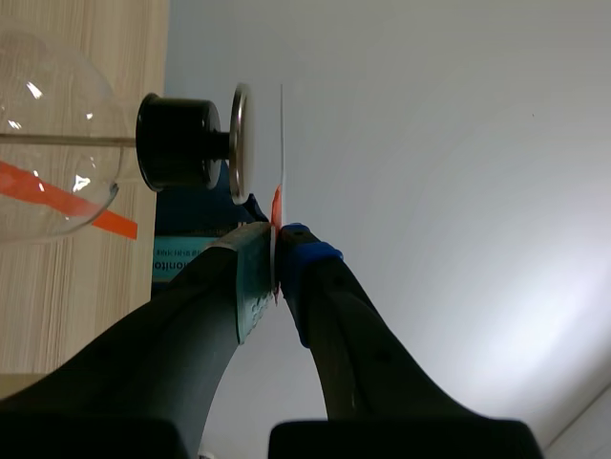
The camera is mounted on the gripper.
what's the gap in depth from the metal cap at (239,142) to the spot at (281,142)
85.1 cm.
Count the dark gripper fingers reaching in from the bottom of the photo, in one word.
Two
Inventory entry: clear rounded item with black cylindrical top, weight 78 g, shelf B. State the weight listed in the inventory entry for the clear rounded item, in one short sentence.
The listed weight is 78 g.
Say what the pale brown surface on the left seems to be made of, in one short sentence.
It seems to be made of wood or a wood-look material.
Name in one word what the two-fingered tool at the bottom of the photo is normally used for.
Gripping
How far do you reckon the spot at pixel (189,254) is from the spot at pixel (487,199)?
89.9 cm.
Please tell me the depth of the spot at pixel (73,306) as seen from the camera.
30.3 cm.
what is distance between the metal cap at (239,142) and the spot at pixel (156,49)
45.8 cm.
